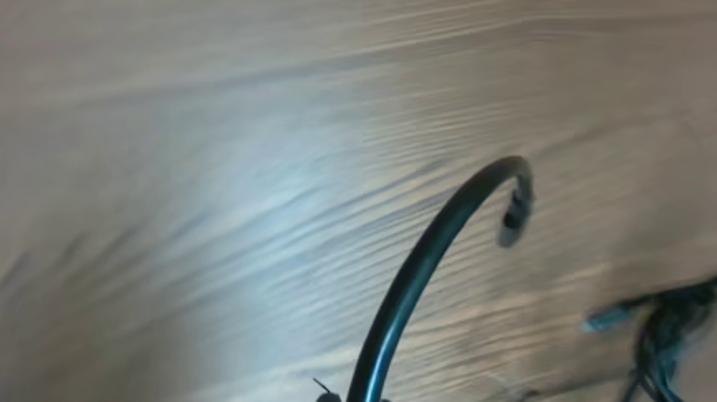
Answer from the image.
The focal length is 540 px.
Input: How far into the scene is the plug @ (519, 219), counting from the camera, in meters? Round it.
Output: 0.45 m.
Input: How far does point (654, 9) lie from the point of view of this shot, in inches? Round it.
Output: 21 in.
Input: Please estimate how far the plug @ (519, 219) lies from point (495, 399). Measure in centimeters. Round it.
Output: 15 cm.
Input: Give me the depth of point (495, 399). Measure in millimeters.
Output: 417 mm.
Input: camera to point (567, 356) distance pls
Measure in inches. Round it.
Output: 17 in.
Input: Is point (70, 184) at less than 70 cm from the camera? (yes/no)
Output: Yes.
